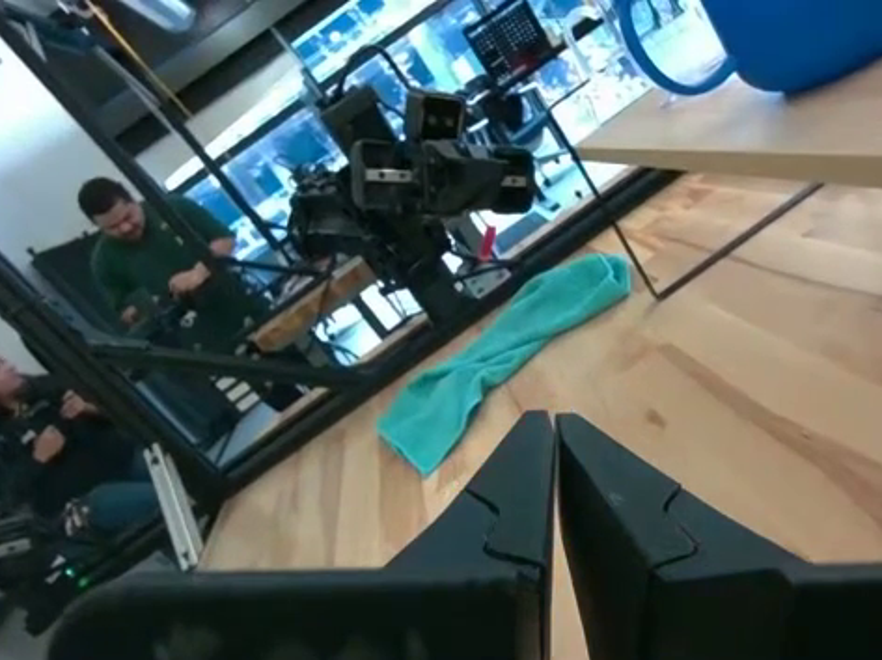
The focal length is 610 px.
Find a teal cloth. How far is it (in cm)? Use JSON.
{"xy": [571, 291], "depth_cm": 57.2}
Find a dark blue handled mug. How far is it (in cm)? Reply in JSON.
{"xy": [799, 43], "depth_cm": 23.6}
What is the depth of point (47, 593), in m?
0.72
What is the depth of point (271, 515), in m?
0.62
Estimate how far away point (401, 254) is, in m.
0.69
